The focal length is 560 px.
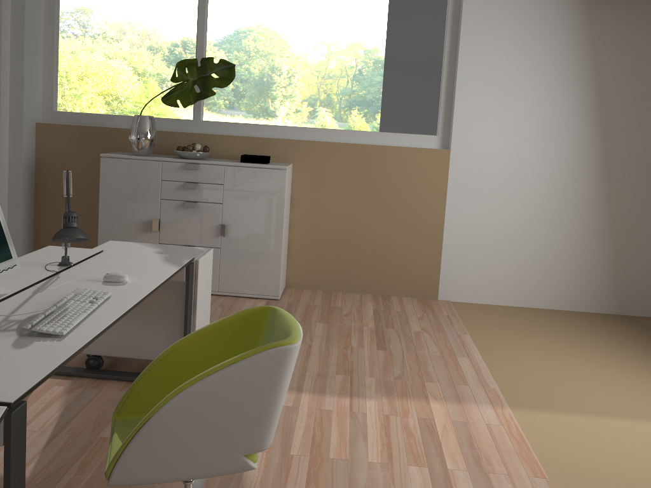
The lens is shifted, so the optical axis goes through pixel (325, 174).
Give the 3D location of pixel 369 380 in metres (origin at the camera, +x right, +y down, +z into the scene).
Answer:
(0.25, 1.18, 3.20)

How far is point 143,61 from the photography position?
493 cm

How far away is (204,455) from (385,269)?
3.40 meters

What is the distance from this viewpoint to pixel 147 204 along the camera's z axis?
4.53 metres

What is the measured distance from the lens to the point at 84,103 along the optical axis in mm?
4986

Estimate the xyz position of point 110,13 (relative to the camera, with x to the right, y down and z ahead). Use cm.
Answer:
(-189, -142, 491)

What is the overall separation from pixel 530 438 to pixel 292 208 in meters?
2.69

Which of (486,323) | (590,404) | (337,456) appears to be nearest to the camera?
(337,456)

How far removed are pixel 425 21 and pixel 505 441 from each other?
131 inches

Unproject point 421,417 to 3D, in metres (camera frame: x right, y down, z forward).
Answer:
(0.48, 1.23, 2.83)

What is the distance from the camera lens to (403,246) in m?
4.83

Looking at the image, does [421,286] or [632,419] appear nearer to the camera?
[632,419]

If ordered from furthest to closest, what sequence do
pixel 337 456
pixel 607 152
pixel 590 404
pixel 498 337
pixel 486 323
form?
pixel 607 152 > pixel 486 323 > pixel 498 337 > pixel 590 404 > pixel 337 456

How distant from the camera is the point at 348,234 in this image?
4848 mm

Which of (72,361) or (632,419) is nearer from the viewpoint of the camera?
(632,419)

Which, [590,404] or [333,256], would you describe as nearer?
[590,404]

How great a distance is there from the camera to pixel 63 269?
8.57 feet

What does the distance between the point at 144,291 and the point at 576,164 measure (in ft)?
12.3

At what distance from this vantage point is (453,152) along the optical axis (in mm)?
4737

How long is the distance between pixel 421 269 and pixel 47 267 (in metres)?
3.10

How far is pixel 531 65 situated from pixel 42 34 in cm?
422

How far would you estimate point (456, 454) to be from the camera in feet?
8.29

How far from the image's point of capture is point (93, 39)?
4.93m
